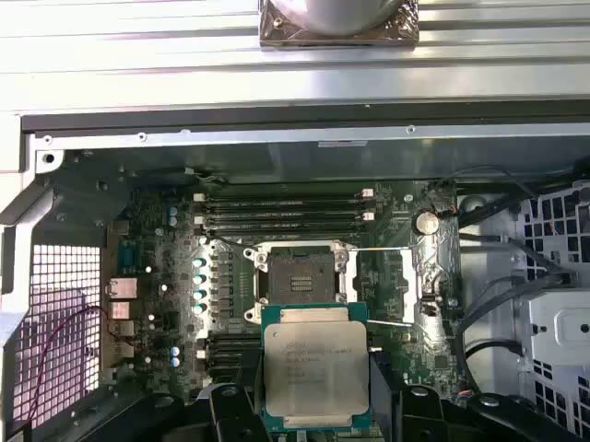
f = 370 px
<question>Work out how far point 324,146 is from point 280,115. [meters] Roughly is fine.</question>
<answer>Looks like 0.06 m.</answer>
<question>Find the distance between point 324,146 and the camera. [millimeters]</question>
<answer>Around 235 mm.</answer>
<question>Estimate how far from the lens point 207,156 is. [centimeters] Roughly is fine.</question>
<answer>The depth is 26 cm.</answer>
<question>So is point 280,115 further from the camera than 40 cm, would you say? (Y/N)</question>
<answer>N</answer>
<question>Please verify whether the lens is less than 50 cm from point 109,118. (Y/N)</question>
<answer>Y</answer>
